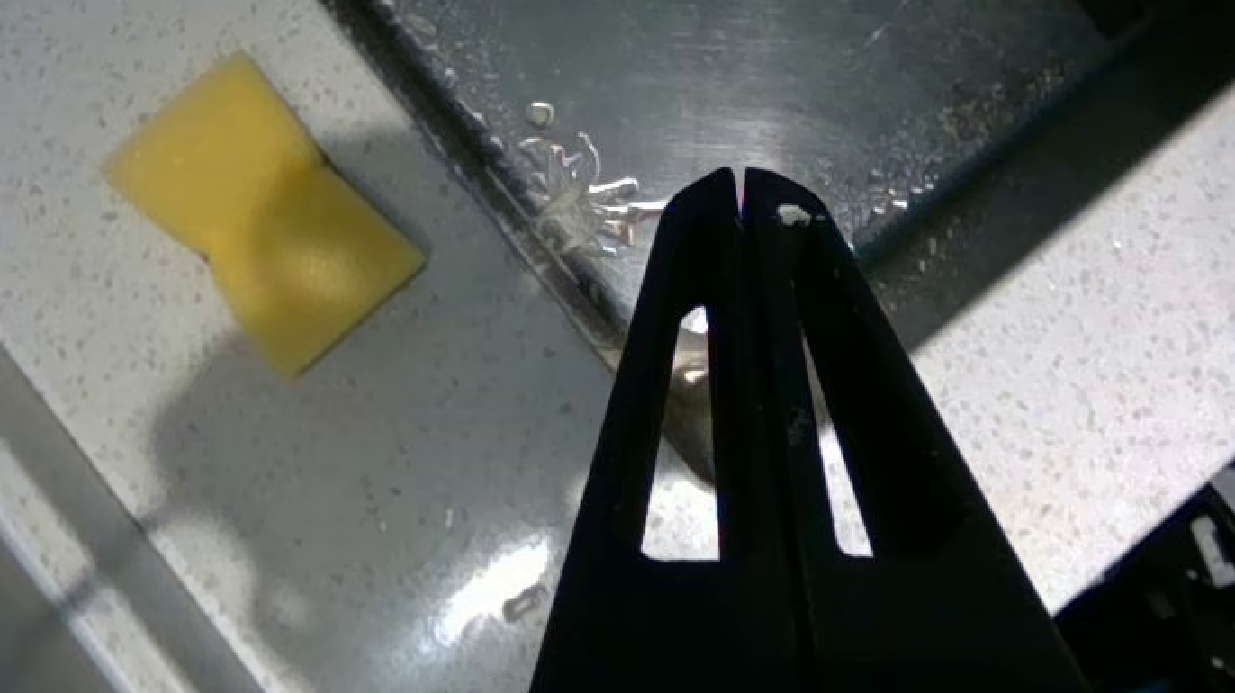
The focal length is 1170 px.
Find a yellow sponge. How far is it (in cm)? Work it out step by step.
Location: (267, 215)
Endpoints: (166, 105), (359, 323)
Size in pixels = sqrt((359 - 166)^2 + (323 - 105)^2) = 291 px
Physical size ≈ 9.7 cm
Distance = focal length * physical size / size in pixels = 1170 * 9.7 / 291 = 39.0 cm
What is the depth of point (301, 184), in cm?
38.2
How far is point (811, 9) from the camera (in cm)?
65.5
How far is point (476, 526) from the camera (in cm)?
39.1
